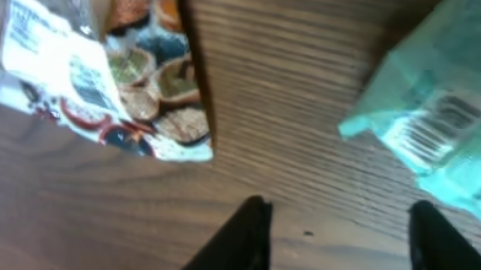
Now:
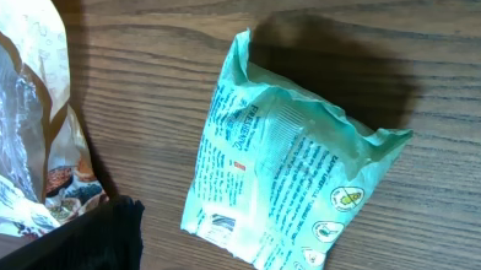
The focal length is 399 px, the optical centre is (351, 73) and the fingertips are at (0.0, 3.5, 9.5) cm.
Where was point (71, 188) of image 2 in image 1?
[146, 33]
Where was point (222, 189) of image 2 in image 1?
out of view
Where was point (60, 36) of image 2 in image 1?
out of view
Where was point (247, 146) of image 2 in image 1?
out of view
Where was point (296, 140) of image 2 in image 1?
out of view
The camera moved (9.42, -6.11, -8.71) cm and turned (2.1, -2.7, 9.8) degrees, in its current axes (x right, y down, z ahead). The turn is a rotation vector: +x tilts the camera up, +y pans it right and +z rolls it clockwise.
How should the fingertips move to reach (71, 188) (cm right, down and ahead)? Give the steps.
Match in image 1: (146, 33)
Lens distortion: small
Without the rotation = (146, 33) rotated by (-2.1, 2.7, -9.8) degrees = (167, 81)
Parallax in y = 81 - 188 = -107 px
Pixels from centre = 81 - 73 = 8 px
Depth = (focal length * move down - pixels from centre * move ahead) / parallax = (399 * (-6.11) - 8 * (-8.71)) / (-107) = (-2437.89 - (-69.68)) / (-107) = -2368.21 / (-107) = 22.1 cm
Right of the camera ≈ -15.7 cm
Down from the camera ≈ 6.5 cm
Offset = (right, down, depth) - fingertips = (-15.7, 6.5, 22.1) - (0.0, 3.5, 9.5) = (-15.7, 3.0, 12.6) cm
Is that point where the fingertips would close? no
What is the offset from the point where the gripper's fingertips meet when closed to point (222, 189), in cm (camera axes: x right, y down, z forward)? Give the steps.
Match in image 1: out of view, so can't triangulate
Depth by eye ≈ 17.2 cm
Right of the camera = (x - centre x) * depth / focal length = (222 - 351) * 17.2 / 399 = -5.6 cm
Down from the camera = (y - centre y) * depth / focal length = (189 - 73) * 17.2 / 399 = 5.0 cm
Offset = (right, down, depth) - fingertips = (-5.6, 5.0, 17.2) - (0.0, 3.5, 9.5) = (-5.6, 1.5, 7.7) cm
Is that point where the fingertips would close? no
